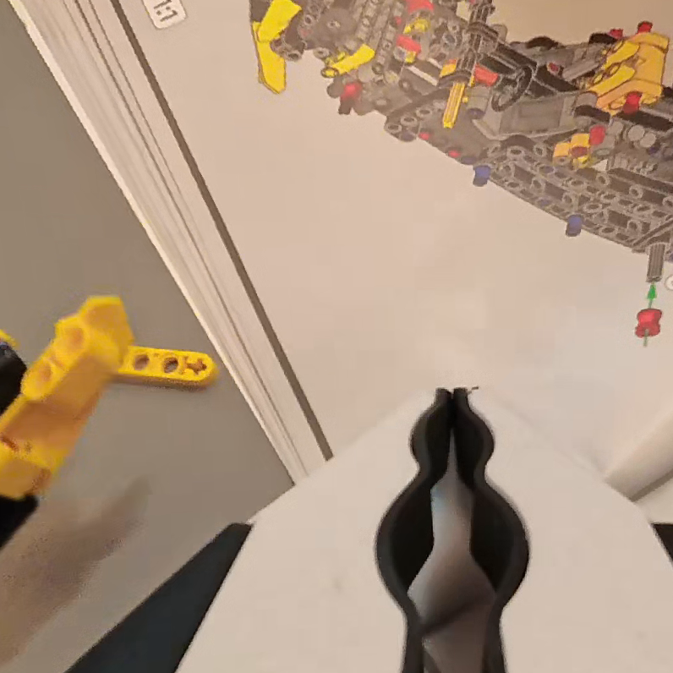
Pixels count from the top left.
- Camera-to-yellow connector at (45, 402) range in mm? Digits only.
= 122
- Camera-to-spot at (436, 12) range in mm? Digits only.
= 213
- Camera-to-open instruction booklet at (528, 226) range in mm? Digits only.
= 163
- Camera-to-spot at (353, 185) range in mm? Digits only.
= 188
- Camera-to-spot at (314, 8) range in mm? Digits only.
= 228
